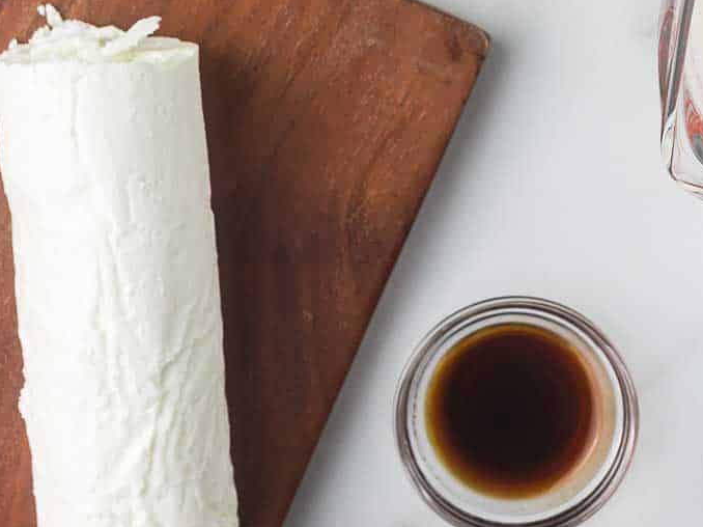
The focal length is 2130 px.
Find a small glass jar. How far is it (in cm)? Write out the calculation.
Location: (569, 483)
Opposite edges: (404, 465), (633, 387)
Apparent size = sqrt((633 - 404)^2 + (465 - 387)^2) = 242 px
True size: about 6.0 cm
Distance from the camera = focal length * true size / apparent size = 2130 * 6.0 / 242 = 52.8 cm
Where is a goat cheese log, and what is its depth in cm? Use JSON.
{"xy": [117, 299], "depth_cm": 50.2}
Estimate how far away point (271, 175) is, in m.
0.54
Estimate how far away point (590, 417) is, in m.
0.54
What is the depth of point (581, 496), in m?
0.53
